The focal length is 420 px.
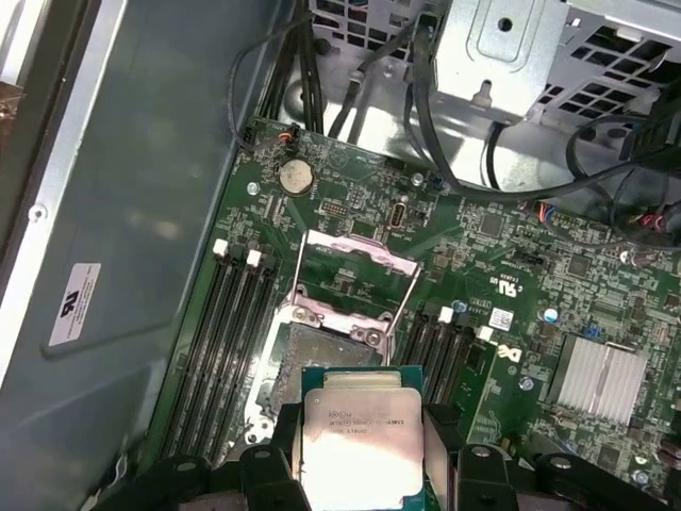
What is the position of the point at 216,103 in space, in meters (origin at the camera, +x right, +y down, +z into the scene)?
(-0.062, -0.080, 0.215)

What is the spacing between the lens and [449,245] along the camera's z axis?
25.8 cm

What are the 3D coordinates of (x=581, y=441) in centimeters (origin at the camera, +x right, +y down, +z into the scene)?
(14.8, 11.0, 25.4)

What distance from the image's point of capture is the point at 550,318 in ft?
0.815

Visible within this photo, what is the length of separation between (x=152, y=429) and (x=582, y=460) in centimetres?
23.9

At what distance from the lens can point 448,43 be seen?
17.8 cm

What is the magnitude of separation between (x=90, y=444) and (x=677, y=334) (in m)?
0.333

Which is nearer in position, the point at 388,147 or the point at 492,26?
the point at 492,26

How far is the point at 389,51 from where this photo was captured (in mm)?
253

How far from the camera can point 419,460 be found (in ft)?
0.502

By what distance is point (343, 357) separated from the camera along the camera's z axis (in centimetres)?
25.3

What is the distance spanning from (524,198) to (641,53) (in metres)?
0.086

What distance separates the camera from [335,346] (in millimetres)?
253

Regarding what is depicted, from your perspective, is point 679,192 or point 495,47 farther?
point 679,192

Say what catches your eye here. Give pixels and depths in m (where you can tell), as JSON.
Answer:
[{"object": "thin wire locking lever", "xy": [404, 298]}, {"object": "cpu cover", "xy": [356, 248], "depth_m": 0.258}, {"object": "heatsink", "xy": [601, 377], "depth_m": 0.244}]

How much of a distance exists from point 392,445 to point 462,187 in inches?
5.88

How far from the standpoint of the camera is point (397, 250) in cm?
25.8

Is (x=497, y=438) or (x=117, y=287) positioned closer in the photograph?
(x=117, y=287)
